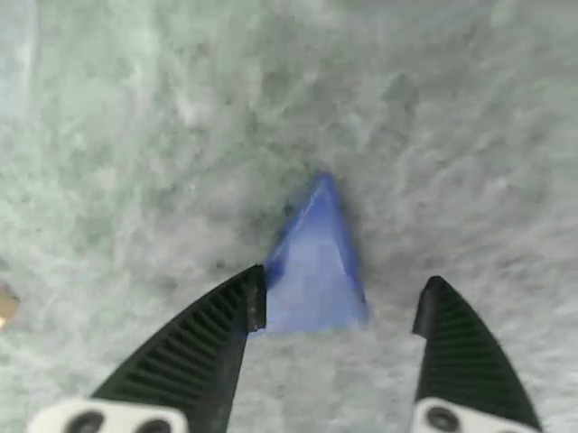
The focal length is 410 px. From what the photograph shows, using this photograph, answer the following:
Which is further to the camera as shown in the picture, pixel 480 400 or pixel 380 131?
pixel 380 131

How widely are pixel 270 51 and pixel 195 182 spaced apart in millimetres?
42

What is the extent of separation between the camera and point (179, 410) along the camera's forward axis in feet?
0.258

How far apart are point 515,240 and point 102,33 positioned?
0.407ft

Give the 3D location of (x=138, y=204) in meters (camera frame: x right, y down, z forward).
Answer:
(-0.047, -0.004, 0.121)

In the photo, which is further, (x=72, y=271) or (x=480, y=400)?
(x=72, y=271)

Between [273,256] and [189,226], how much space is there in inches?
1.08

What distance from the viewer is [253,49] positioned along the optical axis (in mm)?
98

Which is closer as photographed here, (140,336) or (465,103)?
(465,103)

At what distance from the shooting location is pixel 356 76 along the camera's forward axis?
0.326ft

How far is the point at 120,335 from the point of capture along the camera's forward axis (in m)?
0.150

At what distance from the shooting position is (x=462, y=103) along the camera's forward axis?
0.333 feet

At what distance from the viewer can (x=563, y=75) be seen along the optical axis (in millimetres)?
97

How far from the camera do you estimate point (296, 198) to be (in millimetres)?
117

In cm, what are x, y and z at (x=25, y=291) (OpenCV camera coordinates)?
(-9.4, 2.6, 14.2)

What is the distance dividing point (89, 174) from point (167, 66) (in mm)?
40

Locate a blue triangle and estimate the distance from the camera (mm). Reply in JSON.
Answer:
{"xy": [315, 256], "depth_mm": 114}

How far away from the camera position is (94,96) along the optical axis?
10.6 centimetres
